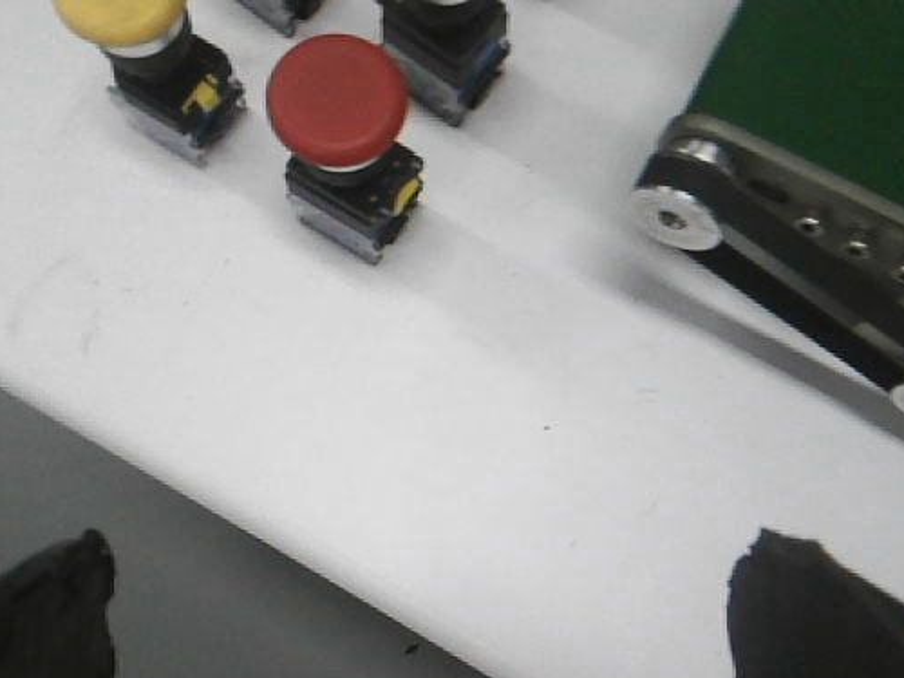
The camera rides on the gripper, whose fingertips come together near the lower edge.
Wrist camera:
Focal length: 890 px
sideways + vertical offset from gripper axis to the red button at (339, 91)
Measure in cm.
Left: 2.2 centimeters / up: 6.5 centimeters
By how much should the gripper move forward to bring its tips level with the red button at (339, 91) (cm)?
15.6 centimeters
